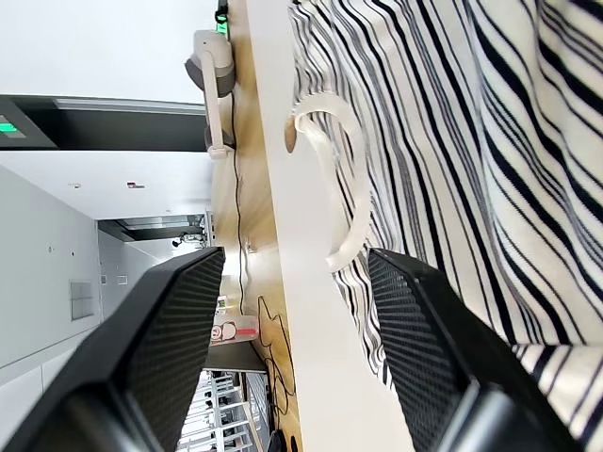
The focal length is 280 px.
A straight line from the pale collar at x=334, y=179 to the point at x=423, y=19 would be 130 mm long.
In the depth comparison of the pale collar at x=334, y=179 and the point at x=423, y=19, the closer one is the point at x=423, y=19.
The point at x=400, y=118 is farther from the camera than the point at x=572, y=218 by 79 mm.
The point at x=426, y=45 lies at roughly 156 mm from the camera.
